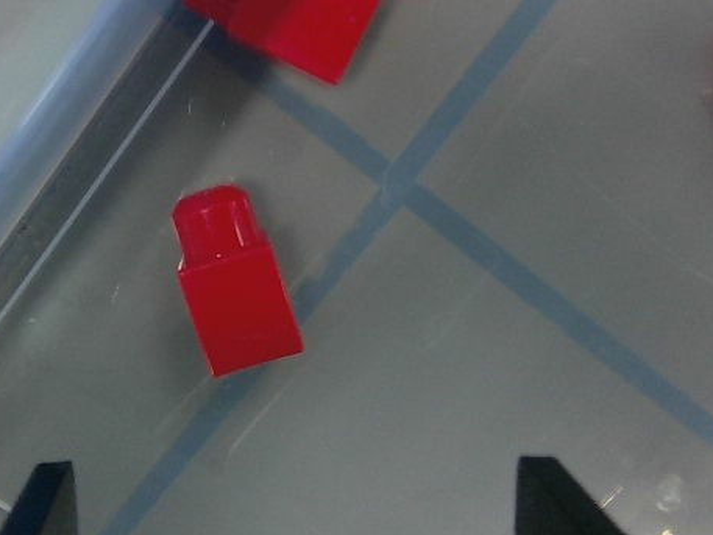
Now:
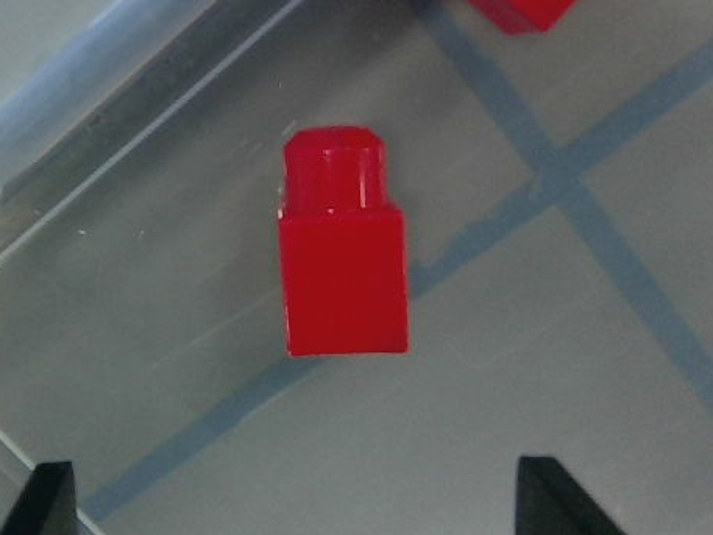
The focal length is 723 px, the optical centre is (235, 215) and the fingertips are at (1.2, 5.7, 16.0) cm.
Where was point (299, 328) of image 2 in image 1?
[215, 354]
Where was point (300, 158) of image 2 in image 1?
[185, 220]
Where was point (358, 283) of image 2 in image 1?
[251, 307]
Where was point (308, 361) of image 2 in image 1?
[234, 378]
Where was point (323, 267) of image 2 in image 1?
[222, 301]
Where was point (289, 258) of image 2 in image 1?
[193, 300]
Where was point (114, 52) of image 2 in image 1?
[20, 174]
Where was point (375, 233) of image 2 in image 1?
[254, 265]
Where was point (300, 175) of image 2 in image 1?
[188, 233]
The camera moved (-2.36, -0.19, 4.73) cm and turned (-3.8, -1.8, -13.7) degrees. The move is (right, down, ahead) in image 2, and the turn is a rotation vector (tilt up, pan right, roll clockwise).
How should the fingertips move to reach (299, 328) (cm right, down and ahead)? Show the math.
Same point in image 1: (215, 354)
Lens distortion: small
Corrected for the turn = (215, 354) rotated by (3.8, 1.8, 13.7) degrees = (211, 299)
Parallax in x = 211 - 299 = -88 px
Pixels from centre = 211 - 235 = -24 px
Depth = (focal length × move right - pixels from centre × move ahead) / parallax = (723 × (-2.36) - (-24) × 4.73) / (-88) = (-1706.28 - (-113.52)) / (-88) = -1592.76 / (-88) = 18.1 cm
Right of the camera = (x - centre x) × depth / focal length = (299 - 235) × 18.1 / 723 = 1.6 cm
Down from the camera = (y - centre y) × depth / focal length = (328 - 215) × 18.1 / 723 = 2.8 cm
Offset = (right, down, depth) - fingertips = (1.6, 2.8, 18.1) - (1.2, 5.7, 16.0) = (0.4, -2.9, 2.1) cm
Would closing now pinch that exact spot? no
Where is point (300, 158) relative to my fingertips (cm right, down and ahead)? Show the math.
Same point in image 1: (185, 220)
Lens distortion: small
Corrected for the turn = (185, 220) rotated by (3.8, 1.8, 13.7) degrees = (213, 163)
Parallax in x = 213 - 300 = -87 px
Pixels from centre = 213 - 235 = -22 px
Depth = (focal length × move right - pixels from centre × move ahead) / parallax = (723 × (-2.36) - (-22) × 4.73) / (-87) = (-1706.28 - (-104.06)) / (-87) = -1602.22 / (-87) = 18.4 cm
Right of the camera = (x - centre x) × depth / focal length = (300 - 235) × 18.4 / 723 = 1.7 cm
Down from the camera = (y - centre y) × depth / focal length = (158 - 215) × 18.4 / 723 = -1.5 cm
Offset = (right, down, depth) - fingertips = (1.7, -1.5, 18.4) - (1.2, 5.7, 16.0) = (0.5, -7.2, 2.4) cm
Would closing now pinch that exact spot? no
